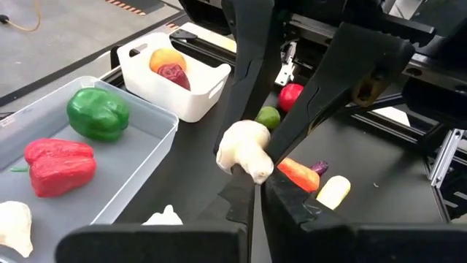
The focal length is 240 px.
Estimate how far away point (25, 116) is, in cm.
32.4
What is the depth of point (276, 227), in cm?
7.3
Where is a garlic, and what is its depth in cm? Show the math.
Pixel: (246, 136)
Endpoints: (221, 140), (268, 157)
Apparent size = √((268 - 221)² + (157 - 140)²) = 50 px
Physical size ≈ 2.4 cm
Distance from the camera = focal length · physical size / apparent size = 240 · 2.4 / 50 = 11.5 cm
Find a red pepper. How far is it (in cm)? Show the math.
Pixel: (60, 160)
Endpoints: (55, 138), (68, 191)
Apparent size = √((68 - 55)² + (191 - 138)²) = 55 px
Physical size ≈ 7.1 cm
Distance from the camera = focal length · physical size / apparent size = 240 · 7.1 / 55 = 31.0 cm
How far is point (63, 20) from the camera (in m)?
2.178
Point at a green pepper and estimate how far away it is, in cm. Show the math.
Pixel: (98, 110)
Endpoints: (90, 138), (106, 89)
Apparent size = √((106 - 90)² + (138 - 89)²) = 52 px
Physical size ≈ 8.0 cm
Distance from the camera = focal length · physical size / apparent size = 240 · 8.0 / 52 = 36.9 cm
